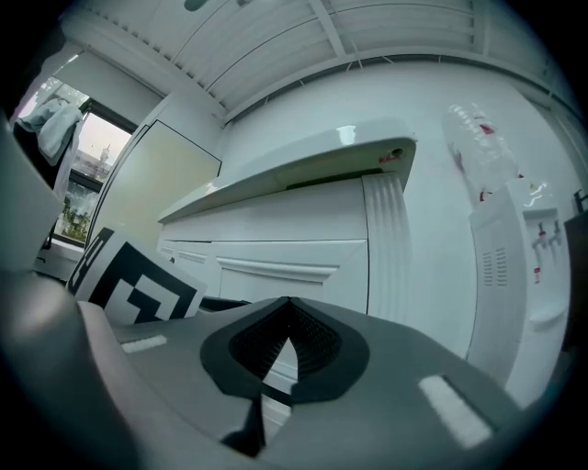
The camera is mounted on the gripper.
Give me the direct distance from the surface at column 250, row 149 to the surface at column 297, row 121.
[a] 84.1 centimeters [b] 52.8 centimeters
b
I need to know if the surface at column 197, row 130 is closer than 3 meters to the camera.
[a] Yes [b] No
a
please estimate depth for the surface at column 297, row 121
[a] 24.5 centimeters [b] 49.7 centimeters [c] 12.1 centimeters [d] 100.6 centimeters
d
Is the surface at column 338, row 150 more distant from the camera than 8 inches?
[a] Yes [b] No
b
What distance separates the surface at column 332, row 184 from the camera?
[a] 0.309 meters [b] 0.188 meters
b
